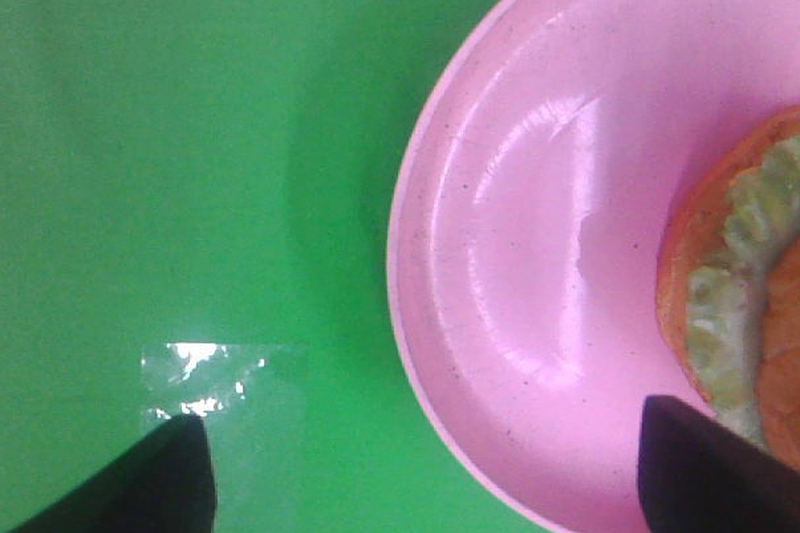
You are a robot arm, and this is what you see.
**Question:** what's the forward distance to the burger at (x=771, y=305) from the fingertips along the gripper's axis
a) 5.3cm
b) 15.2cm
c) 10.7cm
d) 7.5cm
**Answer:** a)

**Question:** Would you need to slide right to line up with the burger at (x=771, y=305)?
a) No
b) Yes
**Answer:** b)

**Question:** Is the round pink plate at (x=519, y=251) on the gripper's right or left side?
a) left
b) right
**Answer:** b)

